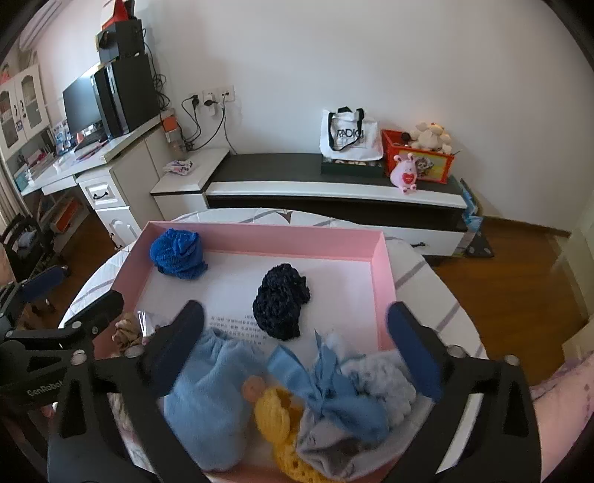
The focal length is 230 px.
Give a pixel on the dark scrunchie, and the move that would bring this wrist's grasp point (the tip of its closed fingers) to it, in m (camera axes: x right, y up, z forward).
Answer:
[282,305], offset (-0.011, -0.025, 0.077)

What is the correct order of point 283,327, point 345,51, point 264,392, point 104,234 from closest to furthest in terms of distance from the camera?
1. point 264,392
2. point 283,327
3. point 345,51
4. point 104,234

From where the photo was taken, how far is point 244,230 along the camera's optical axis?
0.26 metres

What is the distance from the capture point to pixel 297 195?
3.136ft

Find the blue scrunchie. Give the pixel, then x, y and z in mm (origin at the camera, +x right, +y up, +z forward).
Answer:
[177,253], at (-126, -15, 227)

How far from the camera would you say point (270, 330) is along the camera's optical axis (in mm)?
197

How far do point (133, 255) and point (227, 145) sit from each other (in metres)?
1.16

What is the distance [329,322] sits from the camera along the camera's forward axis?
21.7cm

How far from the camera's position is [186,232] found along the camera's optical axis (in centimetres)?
24.5

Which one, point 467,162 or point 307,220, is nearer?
point 307,220

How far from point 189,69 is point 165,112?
281mm

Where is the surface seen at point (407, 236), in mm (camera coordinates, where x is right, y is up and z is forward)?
(560, 14, 1029)

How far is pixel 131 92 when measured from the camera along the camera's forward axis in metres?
0.73

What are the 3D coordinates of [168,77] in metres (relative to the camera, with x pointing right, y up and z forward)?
(-0.703, 0.914, 0.901)

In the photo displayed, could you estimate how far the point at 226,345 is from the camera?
0.515 ft

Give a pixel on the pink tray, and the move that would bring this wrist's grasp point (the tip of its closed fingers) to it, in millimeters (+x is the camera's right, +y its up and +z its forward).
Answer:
[260, 243], offset (-40, 31, 140)

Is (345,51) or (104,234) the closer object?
(345,51)

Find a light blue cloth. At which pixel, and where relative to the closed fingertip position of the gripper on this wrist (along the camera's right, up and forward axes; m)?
(208,386), offset (-0.058, -0.062, -0.007)

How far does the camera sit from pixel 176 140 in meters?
1.09

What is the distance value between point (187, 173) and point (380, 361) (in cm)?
118.5

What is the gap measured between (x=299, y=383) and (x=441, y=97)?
4.536 feet
